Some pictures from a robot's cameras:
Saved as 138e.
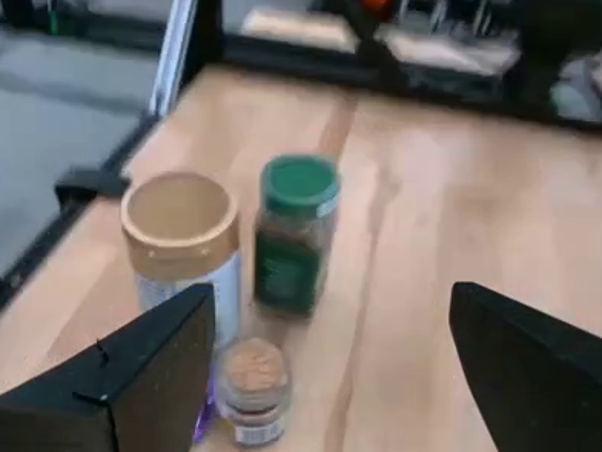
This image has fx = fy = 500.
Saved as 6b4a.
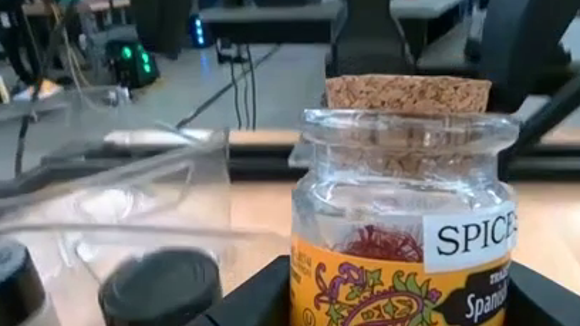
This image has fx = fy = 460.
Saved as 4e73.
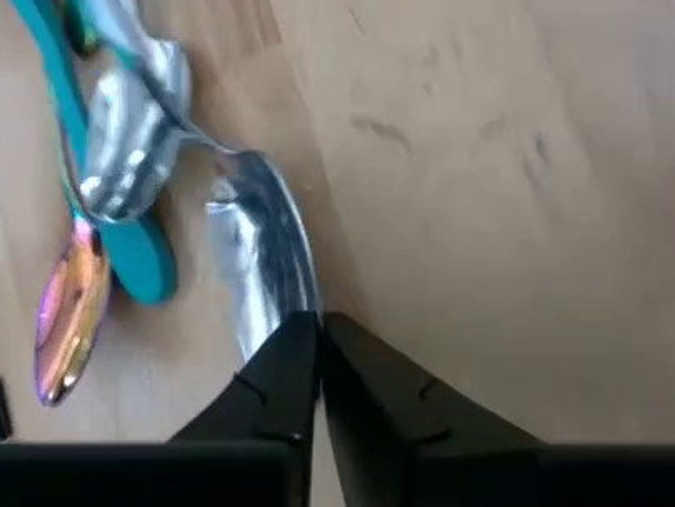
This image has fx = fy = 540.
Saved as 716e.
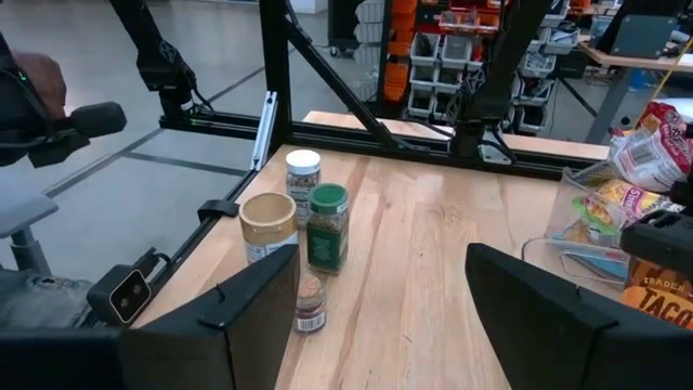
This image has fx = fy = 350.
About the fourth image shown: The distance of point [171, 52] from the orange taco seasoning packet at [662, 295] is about 786 millimetres.
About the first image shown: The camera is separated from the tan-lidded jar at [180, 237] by 252 millimetres.
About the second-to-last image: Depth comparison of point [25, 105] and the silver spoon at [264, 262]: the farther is point [25, 105].
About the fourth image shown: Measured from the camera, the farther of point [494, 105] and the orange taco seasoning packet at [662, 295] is point [494, 105].
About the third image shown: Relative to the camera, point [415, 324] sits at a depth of 111 millimetres.
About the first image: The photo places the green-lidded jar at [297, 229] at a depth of 276 millimetres.
